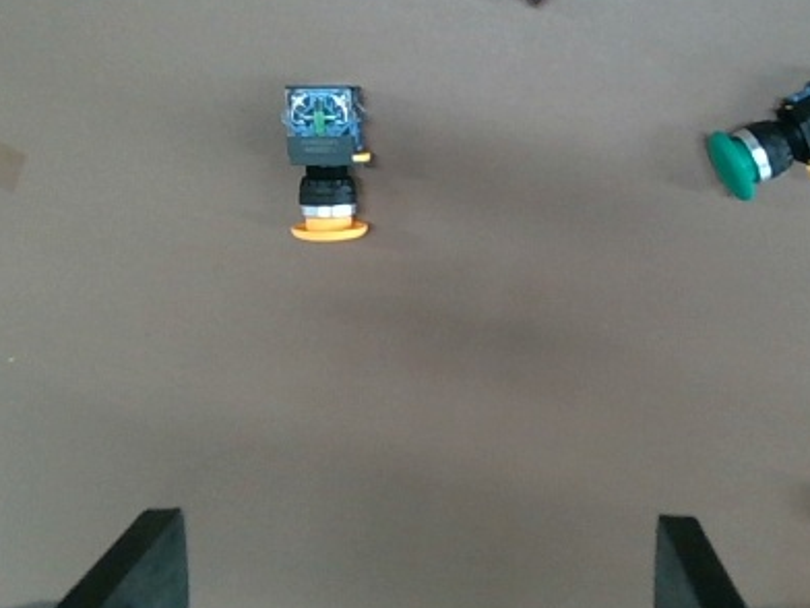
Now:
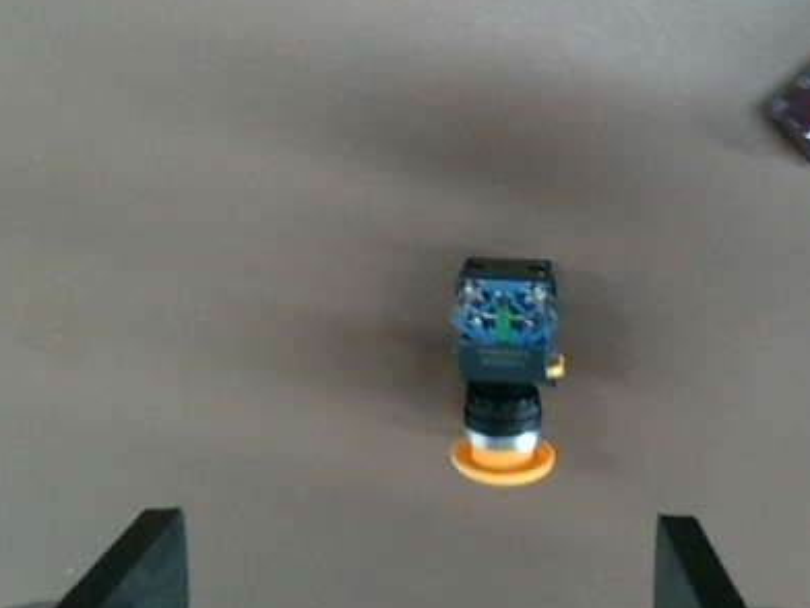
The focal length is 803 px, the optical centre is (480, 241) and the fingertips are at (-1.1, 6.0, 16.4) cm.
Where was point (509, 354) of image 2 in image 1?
[324, 143]
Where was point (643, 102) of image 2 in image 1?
out of view
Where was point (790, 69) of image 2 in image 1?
out of view
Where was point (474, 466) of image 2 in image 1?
[306, 231]
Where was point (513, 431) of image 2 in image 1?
[332, 202]
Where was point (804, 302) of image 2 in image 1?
[537, 106]
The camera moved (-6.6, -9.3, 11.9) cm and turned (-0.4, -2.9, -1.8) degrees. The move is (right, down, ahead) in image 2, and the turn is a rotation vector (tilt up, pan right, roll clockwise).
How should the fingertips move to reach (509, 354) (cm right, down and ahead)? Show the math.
Same point in image 1: (324, 143)
Lens distortion: small
Without the rotation = (324, 143) rotated by (0.4, 2.9, 1.8) degrees = (369, 134)
Disparity in y = 134 - 354 = -220 px
Pixels from centre = 134 - 241 = -107 px
Depth = (focal length * move down - pixels from centre * move ahead) / disparity = (803 * (-9.3) - (-107) * 11.9) / (-220) = (-7467.9 - (-1273.3)) / (-220) = -6194.6 / (-220) = 28.2 cm
Right of the camera = (x - centre x) * depth / focal length = (509 - 480) * 28.2 / 803 = 1.0 cm
Down from the camera = (y - centre y) * depth / focal length = (354 - 241) * 28.2 / 803 = 4.0 cm
Offset = (right, down, depth) - fingertips = (1.0, 4.0, 28.2) - (-1.1, 6.0, 16.4) = (2.1, -2.0, 11.8) cm
Between the fingers? no
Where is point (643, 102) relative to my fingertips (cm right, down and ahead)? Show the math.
Same point in image 1: out of view, so can't triangulate
Depth by eye ≈ 28.3 cm
Right of the camera = (x - centre x) * depth / focal length = (643 - 480) * 28.3 / 803 = 5.7 cm
Down from the camera = (y - centre y) * depth / focal length = (102 - 241) * 28.3 / 803 = -4.9 cm
Offset = (right, down, depth) - fingertips = (5.7, -4.9, 28.3) - (-1.1, 6.0, 16.4) = (6.8, -10.9, 11.9) cm
Between the fingers? no
